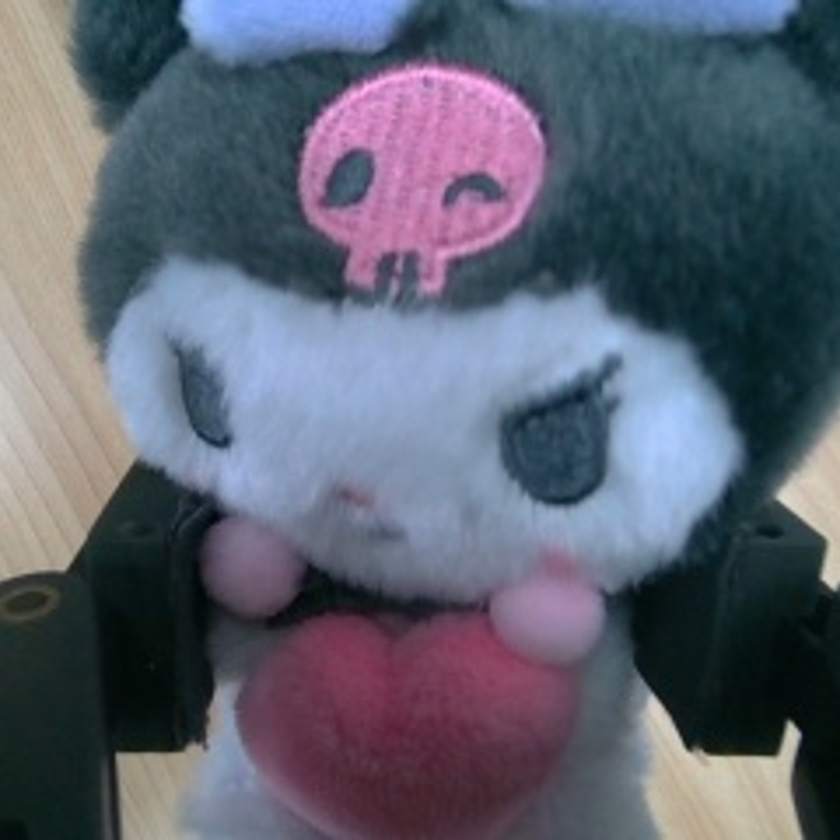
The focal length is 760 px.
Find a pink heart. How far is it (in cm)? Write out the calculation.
Location: (404, 726)
Endpoints: (243, 728), (572, 728)
Span in the image = 572 - 243 = 329 px
Actual span ≈ 3.2 cm
Distance = focal length * actual span / span in the image = 760 * 3.2 / 329 = 7.4 cm
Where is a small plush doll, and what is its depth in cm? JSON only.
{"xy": [488, 246], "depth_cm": 6.0}
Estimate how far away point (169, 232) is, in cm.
6.6
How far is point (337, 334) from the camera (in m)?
0.064
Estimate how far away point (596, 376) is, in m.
0.062
